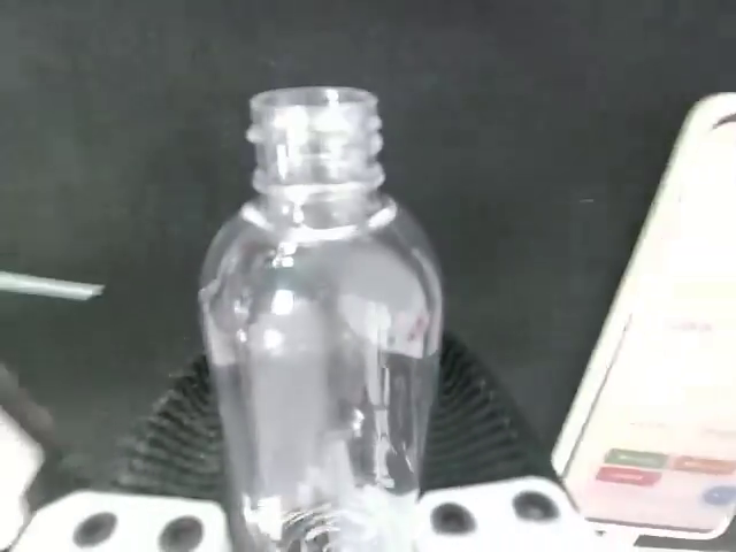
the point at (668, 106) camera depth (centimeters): 14
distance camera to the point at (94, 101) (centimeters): 14
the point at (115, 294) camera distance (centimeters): 17
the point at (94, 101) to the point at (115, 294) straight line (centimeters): 6
